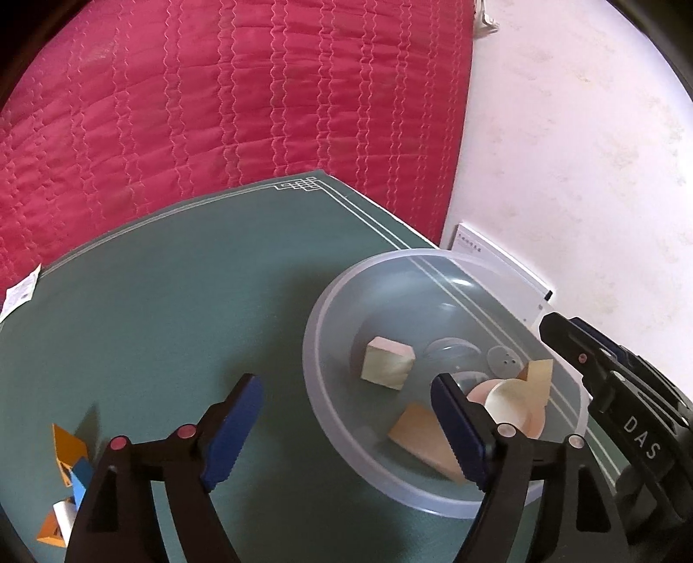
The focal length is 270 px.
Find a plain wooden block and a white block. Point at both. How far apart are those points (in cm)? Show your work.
Plain wooden block: pixel (417, 431), depth ≈ 14.2 cm
White block: pixel (388, 360), depth ≈ 15.8 cm
Gap in the image plane ≈ 4.4 cm
Depth gap = 15.8 − 14.2 = 1.6 cm
Distance = √(gap in the image plane² + depth gap²) = √(4.4² + 1.6²) = 4.7 cm
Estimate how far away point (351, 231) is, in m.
0.327
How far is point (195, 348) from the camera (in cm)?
19.0
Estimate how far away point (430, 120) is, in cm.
57.4
